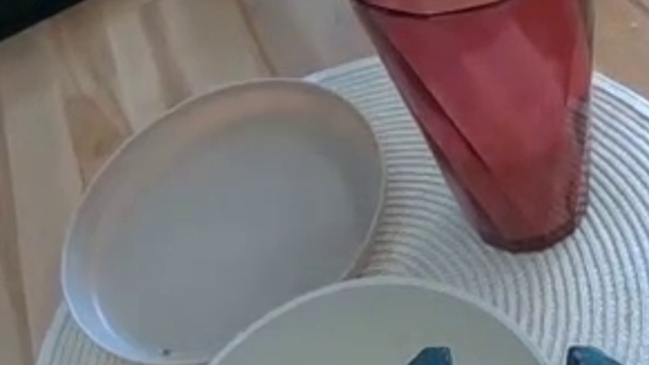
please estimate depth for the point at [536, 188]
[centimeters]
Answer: 29.6
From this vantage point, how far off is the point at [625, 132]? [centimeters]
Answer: 36.5
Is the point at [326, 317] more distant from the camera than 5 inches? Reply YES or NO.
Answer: YES
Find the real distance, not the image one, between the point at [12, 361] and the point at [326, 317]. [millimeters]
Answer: 223
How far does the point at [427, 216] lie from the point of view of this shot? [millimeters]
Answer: 377
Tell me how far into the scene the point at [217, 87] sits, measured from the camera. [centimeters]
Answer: 51.2
